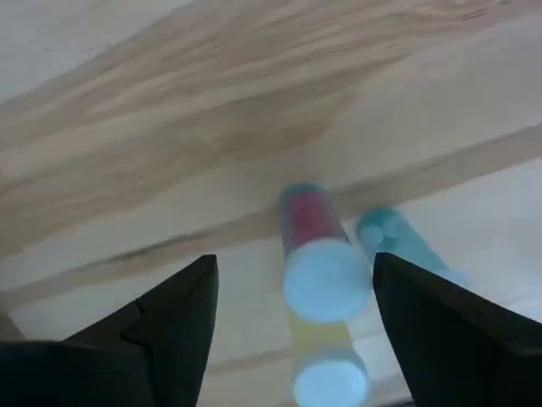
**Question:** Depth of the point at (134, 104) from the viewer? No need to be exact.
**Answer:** Close to 14 centimetres.

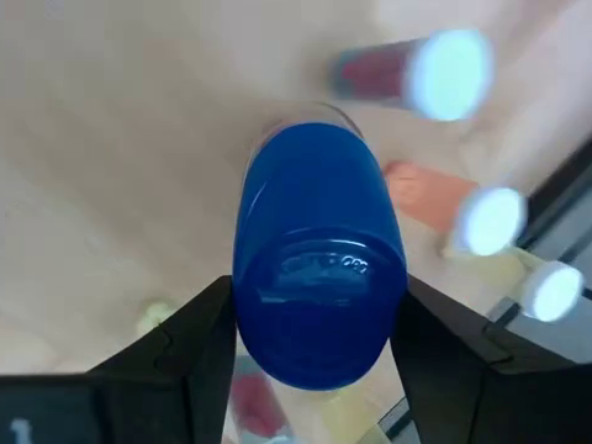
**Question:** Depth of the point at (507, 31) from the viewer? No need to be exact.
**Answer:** Close to 25 centimetres.

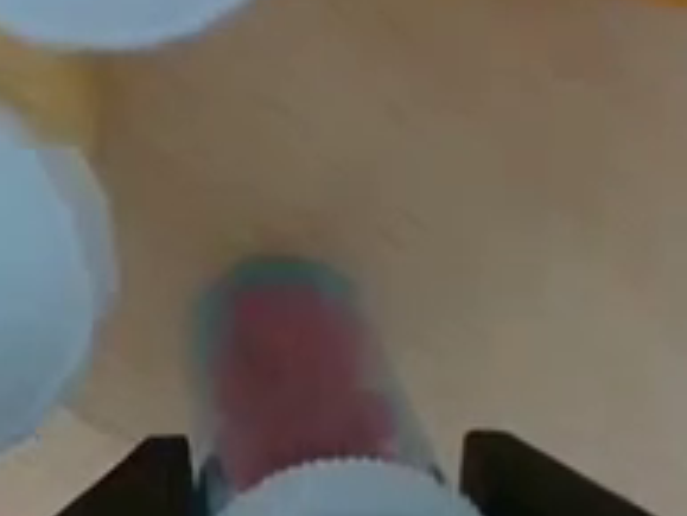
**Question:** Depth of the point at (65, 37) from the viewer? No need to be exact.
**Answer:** Close to 7 centimetres.

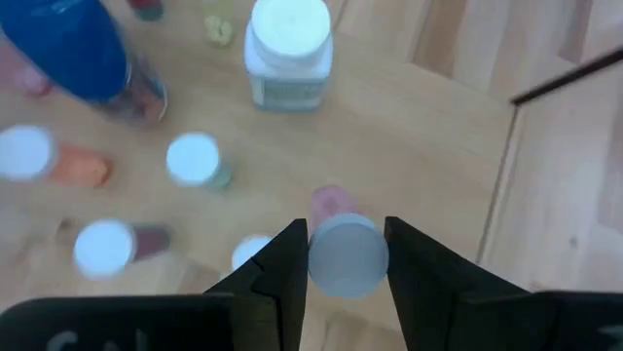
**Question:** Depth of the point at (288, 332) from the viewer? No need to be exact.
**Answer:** Close to 7 centimetres.

